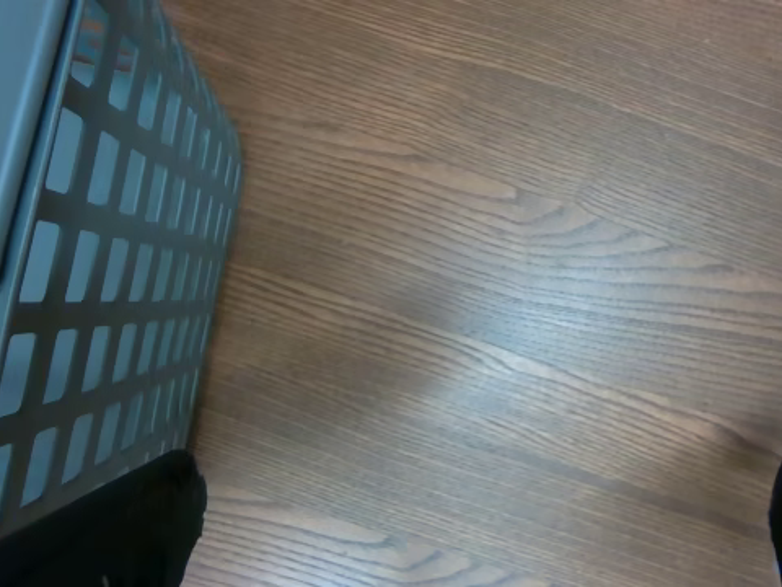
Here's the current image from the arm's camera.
**Question:** How far should I advance the hand so its fingertips are level with the grey slatted basket at <92, 155>? Round it.
**Answer:** 10 centimeters

**Question:** Gripper vs the grey slatted basket at <92, 155> in the camera picture: move up or move down to point straight at it?
**Answer:** up

**Question:** Work out how far left or right the grey slatted basket at <92, 155> is from the claw. Round it.
**Answer:** left: 12 centimeters

